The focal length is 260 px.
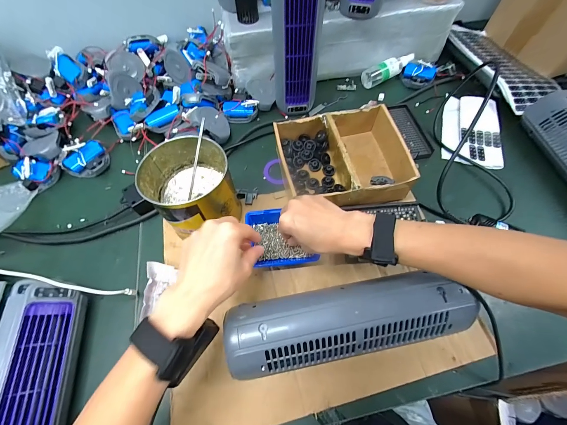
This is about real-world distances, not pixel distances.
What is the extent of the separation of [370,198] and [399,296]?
0.552 ft

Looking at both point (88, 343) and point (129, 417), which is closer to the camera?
point (129, 417)

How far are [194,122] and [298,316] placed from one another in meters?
0.40

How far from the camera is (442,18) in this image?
559 millimetres

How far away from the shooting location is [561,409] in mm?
648

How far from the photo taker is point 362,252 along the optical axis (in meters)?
0.29

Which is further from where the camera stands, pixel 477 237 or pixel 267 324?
pixel 267 324

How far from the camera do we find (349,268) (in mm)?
405

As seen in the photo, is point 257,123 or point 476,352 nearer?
point 476,352

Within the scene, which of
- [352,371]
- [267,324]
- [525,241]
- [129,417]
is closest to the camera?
[129,417]

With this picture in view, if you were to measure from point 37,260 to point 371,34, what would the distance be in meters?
0.77

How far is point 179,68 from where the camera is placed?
0.56 metres

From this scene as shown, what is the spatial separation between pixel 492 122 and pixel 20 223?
91.8cm

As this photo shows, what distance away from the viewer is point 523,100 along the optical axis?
54.0cm

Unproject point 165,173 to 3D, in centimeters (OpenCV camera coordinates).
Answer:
(-18.5, -6.1, 40.4)

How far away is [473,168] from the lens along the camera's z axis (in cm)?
48.6

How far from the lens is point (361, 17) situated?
520 mm

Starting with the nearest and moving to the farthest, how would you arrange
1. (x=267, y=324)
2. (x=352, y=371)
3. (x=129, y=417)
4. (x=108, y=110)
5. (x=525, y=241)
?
(x=129, y=417)
(x=525, y=241)
(x=267, y=324)
(x=352, y=371)
(x=108, y=110)

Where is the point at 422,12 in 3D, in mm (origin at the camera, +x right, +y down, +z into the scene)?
(292, -421, 544)

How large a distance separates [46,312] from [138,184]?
0.655ft

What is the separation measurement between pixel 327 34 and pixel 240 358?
618 millimetres

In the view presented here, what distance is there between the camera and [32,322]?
31.9 centimetres

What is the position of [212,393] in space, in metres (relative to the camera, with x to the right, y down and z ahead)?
(-0.091, 0.232, 0.331)
